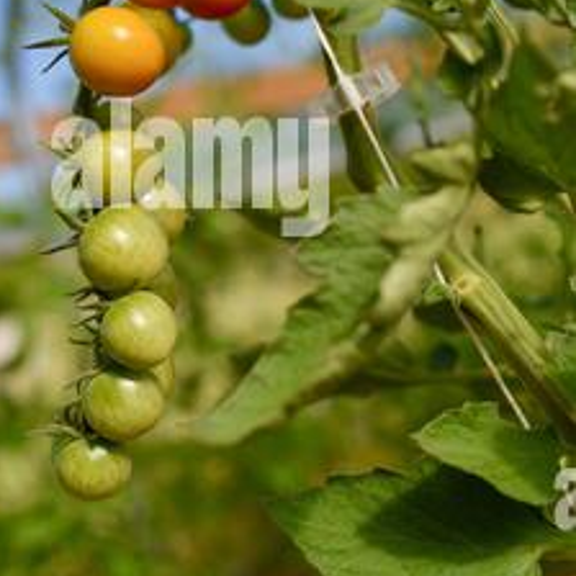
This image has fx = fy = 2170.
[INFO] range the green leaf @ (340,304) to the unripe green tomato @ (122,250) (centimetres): 10
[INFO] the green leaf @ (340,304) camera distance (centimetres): 52
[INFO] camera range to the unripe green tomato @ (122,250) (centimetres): 61
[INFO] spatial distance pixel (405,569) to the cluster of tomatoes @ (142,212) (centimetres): 12
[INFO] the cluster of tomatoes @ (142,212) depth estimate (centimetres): 62
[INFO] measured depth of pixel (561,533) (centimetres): 61
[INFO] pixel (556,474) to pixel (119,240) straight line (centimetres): 14
